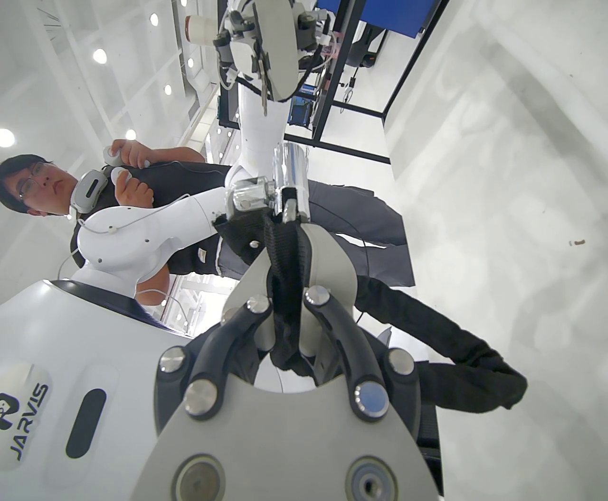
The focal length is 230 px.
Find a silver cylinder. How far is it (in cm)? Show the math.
Location: (290, 157)
Edges: (275, 182), (307, 181)
Span in pixels = sqrt((307 - 275)**2 + (182 - 181)**2) = 32 px
Actual span ~ 1.7 cm
Depth = focal length * actual span / span in pixels = 230 * 1.7 / 32 = 12.2 cm
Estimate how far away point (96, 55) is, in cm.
300.1
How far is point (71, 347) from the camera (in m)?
0.237
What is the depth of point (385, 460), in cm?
4.6
